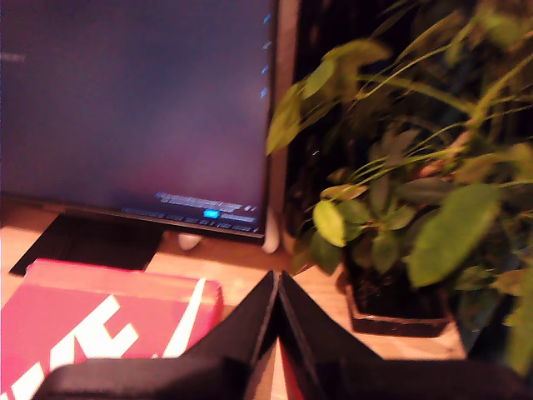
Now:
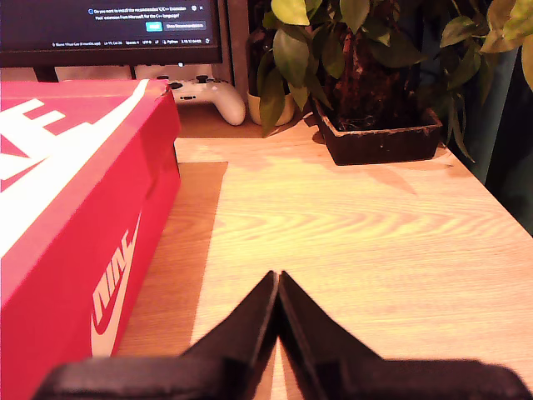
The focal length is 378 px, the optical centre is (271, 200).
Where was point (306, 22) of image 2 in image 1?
[341, 245]
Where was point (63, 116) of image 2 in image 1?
[136, 336]
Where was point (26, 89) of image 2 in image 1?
[104, 280]
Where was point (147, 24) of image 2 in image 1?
[205, 212]
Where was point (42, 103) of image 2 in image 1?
[116, 306]
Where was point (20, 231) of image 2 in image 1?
out of view
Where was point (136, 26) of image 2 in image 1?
[196, 211]
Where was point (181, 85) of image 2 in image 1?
hidden
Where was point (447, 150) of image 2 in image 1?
[453, 325]
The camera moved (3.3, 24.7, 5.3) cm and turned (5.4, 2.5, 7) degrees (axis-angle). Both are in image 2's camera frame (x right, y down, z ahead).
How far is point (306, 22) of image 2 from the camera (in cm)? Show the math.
Same point in image 1: (341, 245)
Lens distortion: small
Corrected for the turn = (341, 245) rotated by (-5.4, -2.5, -7) degrees = (332, 273)
Disparity in y = 273 - 22 = 251 px
Pixels from centre = 273 - 200 = 73 px
Depth = (focal length * move down - pixels from centre * move ahead) / disparity = (378 * 24.7 - 73 * 5.3) / 251 = (9336.6 - 386.9) / 251 = 8949.7 / 251 = 35.7 cm
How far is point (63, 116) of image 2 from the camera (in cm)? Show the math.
Same point in image 1: (136, 336)
Lens distortion: small
Corrected for the turn = (136, 336) rotated by (-5.4, -2.5, -7) degrees = (132, 398)
Disparity in y = 398 - 116 = 282 px
Pixels from centre = 398 - 200 = 198 px
Depth = (focal length * move down - pixels from centre * move ahead) / disparity = (378 * 24.7 - 198 * 5.3) / 282 = (9336.6 - 1049.4) / 282 = 8287.2 / 282 = 29.4 cm
